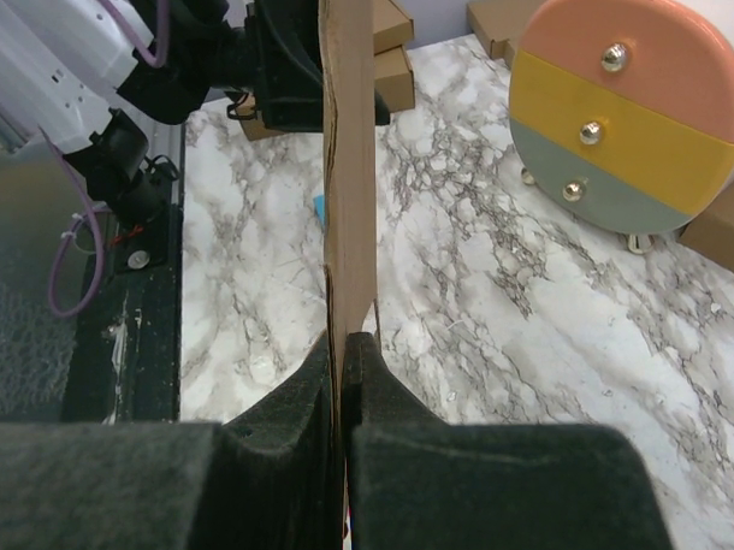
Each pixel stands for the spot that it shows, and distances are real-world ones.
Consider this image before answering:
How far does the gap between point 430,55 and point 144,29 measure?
1.652ft

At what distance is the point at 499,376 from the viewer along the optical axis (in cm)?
46.4

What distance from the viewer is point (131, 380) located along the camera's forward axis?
0.521m

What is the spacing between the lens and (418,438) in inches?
1.31

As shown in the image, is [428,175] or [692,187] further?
[428,175]

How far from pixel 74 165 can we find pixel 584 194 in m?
0.580

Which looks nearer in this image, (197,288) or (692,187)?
(692,187)

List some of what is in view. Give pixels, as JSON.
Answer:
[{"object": "sheet", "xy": [349, 171]}]

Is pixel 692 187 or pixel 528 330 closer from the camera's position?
pixel 692 187

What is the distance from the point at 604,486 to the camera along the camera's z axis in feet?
0.102

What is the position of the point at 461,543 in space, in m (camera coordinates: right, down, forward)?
(0.006, 0.017, 0.029)

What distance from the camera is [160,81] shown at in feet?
1.469

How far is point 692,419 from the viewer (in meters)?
0.415

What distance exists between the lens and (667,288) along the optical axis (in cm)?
49.2

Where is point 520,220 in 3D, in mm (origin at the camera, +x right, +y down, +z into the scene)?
(185, -65, 570)

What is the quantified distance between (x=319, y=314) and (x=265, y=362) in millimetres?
79

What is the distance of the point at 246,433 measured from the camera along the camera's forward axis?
7.0cm

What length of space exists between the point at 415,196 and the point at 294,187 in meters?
0.172
